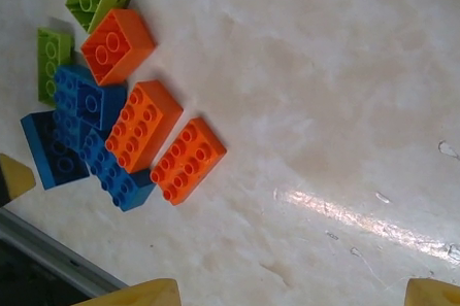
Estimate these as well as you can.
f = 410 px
Operator: If the orange brick seen at (121, 42) were spun around to face directly toward the orange lego seen at (197, 150), which side of the picture would it be facing, right or left?
Robot: Right
Operator: Would choosing the orange brick seen at (121, 42) be an error if the request was for whichever of the orange brick seen at (121, 42) and the orange lego seen at (197, 150) is further right in the image?
Robot: Yes
